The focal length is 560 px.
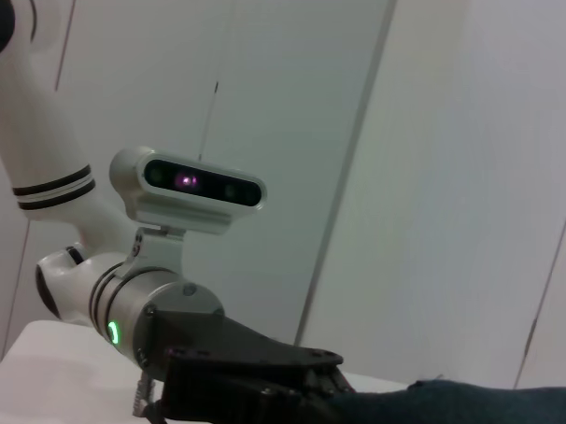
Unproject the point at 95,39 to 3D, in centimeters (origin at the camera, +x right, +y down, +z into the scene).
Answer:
(-39.1, -36.0, 119.9)

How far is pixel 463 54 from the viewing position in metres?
0.88

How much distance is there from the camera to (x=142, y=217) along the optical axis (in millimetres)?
365

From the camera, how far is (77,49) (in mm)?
1201

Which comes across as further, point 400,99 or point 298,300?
point 298,300

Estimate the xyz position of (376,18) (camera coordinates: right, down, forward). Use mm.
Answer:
(202, -418, 1226)

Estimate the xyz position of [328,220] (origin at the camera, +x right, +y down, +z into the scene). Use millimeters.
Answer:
(102, 20, 1263)

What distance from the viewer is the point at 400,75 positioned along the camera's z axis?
3.554 feet

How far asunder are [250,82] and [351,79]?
22.0 cm

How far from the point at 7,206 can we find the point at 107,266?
3.842 ft

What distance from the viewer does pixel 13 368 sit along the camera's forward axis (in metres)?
0.57

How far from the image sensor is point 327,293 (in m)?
1.18

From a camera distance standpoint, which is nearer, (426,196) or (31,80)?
(31,80)

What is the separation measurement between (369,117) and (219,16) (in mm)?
381

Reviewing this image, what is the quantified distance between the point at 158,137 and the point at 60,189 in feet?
2.74

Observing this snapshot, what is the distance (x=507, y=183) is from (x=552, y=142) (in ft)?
0.26

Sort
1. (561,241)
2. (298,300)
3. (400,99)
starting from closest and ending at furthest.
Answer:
(561,241) < (400,99) < (298,300)

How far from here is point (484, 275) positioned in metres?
0.72

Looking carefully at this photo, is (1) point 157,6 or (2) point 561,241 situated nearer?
(2) point 561,241

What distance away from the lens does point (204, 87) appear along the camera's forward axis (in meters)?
1.22

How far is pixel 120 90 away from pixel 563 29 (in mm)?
867

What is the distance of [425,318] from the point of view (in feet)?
2.71

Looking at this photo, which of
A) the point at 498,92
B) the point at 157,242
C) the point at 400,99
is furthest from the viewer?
the point at 400,99
